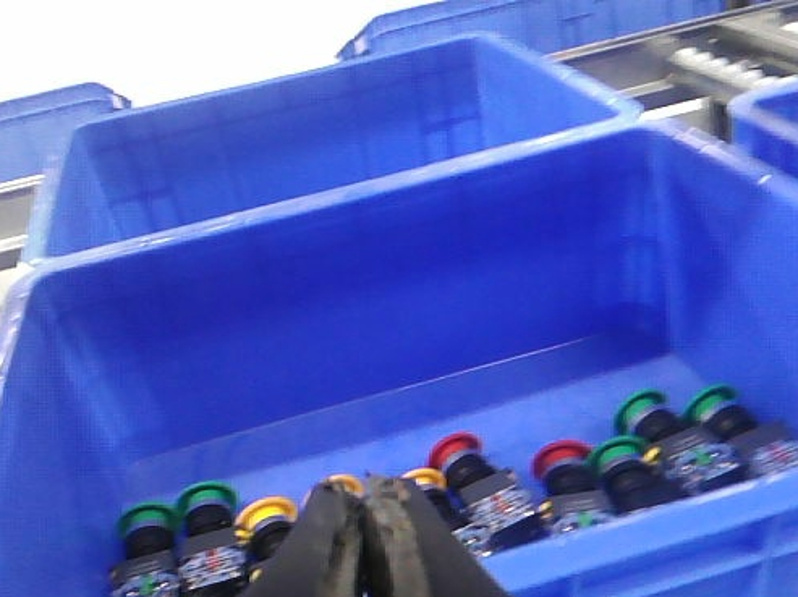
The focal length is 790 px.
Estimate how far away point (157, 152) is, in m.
0.779
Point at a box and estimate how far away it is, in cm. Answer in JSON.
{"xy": [785, 136], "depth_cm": 47.1}
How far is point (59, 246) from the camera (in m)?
0.561
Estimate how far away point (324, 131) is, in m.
0.806
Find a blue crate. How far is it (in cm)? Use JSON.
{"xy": [144, 170], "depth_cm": 78.4}
